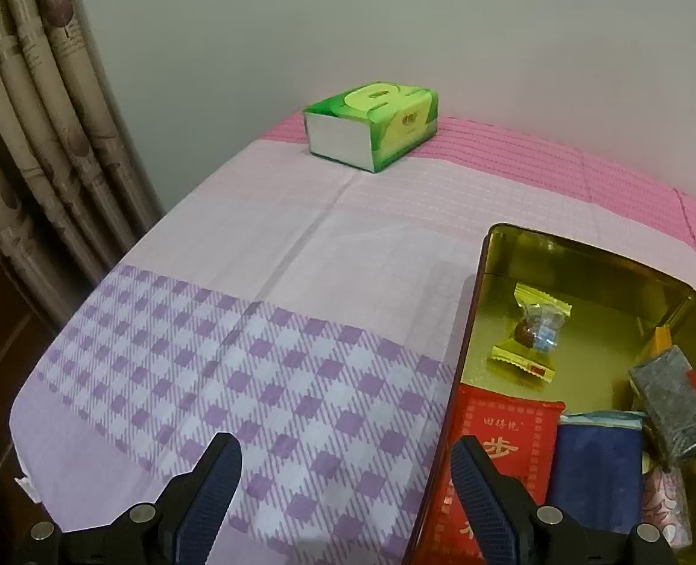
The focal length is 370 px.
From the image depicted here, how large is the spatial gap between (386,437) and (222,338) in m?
0.13

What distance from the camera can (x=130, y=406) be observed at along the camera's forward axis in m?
0.21

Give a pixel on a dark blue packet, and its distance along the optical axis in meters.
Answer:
[596,464], 0.132 meters

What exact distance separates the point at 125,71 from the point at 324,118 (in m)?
0.63

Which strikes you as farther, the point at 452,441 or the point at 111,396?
the point at 111,396

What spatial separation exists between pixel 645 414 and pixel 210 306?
0.958ft

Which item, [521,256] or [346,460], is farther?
[521,256]

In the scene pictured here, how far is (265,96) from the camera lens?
0.59 m

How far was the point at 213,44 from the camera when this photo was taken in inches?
20.98

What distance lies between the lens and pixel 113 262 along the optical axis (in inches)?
32.91

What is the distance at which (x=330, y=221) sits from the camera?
32.2 centimetres

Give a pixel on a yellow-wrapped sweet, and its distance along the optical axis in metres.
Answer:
[532, 330], 0.201 metres

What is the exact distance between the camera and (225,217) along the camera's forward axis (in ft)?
1.14

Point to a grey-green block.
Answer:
(673, 408)

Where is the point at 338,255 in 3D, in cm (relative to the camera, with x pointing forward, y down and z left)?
(29.0, -2.1, 0.7)

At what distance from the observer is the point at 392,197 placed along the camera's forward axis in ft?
1.13

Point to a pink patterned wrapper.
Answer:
(669,505)

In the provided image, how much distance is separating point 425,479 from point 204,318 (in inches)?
7.36

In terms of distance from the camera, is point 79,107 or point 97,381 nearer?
point 97,381

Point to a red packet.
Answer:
(494, 445)

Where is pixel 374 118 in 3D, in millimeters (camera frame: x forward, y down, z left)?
(342, -163, -26)

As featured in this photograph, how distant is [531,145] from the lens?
1.380 ft
